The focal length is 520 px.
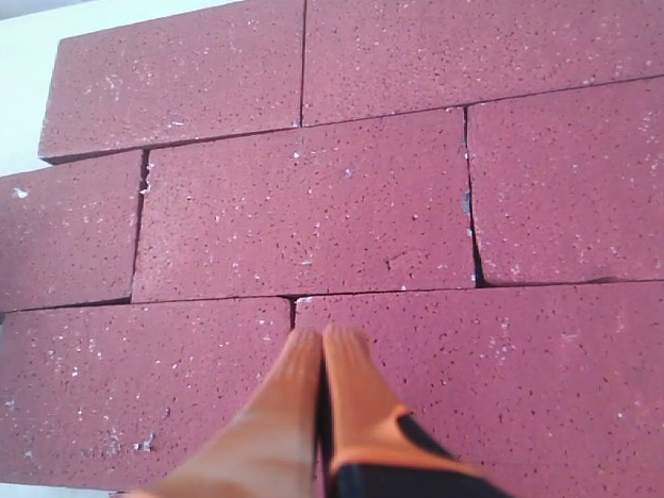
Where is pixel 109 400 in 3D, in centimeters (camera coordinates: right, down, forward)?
(-15.2, 10.3, 36.3)

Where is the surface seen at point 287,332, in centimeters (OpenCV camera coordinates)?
(-2.8, 5.3, 33.6)

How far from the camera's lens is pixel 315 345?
0.347ft

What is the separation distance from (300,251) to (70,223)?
0.642 feet

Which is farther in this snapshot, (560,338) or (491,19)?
(491,19)

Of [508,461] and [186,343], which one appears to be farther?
[186,343]

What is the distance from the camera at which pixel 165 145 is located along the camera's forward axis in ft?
1.324

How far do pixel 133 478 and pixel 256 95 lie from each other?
0.274 meters

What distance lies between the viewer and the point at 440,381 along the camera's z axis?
0.300m

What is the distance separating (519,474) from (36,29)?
609mm

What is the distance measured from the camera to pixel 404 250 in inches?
12.77

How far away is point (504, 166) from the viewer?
1.042 feet

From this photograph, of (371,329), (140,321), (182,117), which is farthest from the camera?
(182,117)

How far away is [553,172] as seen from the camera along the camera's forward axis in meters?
0.308

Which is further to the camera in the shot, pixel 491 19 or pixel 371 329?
pixel 491 19

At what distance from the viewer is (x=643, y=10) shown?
314 millimetres

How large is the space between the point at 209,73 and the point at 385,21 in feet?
0.465

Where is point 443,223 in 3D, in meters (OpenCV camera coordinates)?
(0.068, -0.015, 0.321)

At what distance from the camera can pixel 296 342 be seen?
0.353ft

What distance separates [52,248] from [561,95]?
38.0 centimetres

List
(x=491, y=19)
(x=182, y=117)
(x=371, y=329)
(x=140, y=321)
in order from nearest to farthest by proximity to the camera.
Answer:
(x=371, y=329) → (x=491, y=19) → (x=140, y=321) → (x=182, y=117)

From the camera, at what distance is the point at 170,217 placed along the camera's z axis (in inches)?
15.13

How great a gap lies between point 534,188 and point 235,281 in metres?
0.198
